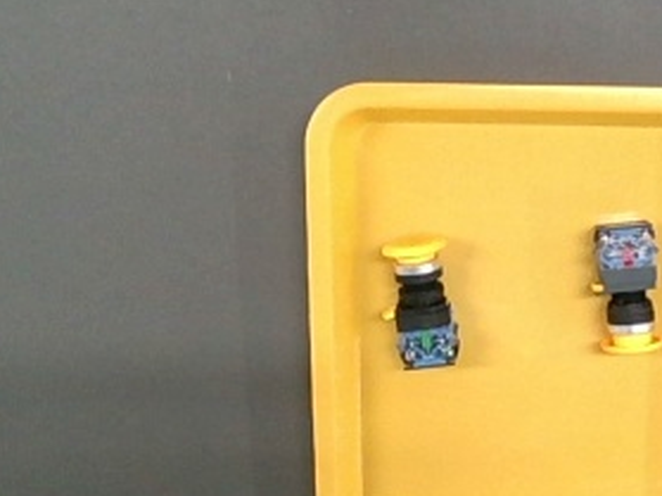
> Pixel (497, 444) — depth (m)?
0.587 meters
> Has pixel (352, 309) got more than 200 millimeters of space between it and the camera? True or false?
true
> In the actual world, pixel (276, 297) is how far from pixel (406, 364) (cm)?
9.8 centimeters
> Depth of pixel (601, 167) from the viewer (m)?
0.545 meters
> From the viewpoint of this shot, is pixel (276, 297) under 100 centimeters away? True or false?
true
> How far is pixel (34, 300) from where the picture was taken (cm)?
63.4 centimeters
